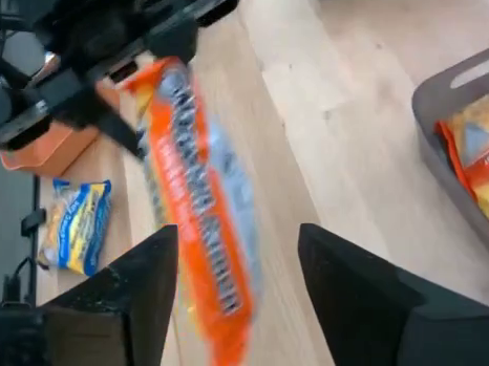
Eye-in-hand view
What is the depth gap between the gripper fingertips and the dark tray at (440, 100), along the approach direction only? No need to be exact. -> about 198 millimetres
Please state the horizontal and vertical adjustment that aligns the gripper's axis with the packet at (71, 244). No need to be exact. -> 191 millimetres to the left, 189 millimetres down
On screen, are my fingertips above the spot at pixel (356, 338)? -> yes
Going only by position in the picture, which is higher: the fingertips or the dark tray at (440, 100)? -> the dark tray at (440, 100)
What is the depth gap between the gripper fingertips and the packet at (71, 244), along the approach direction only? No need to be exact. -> about 304 millimetres
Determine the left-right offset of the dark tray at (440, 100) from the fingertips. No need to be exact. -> 192 millimetres to the right
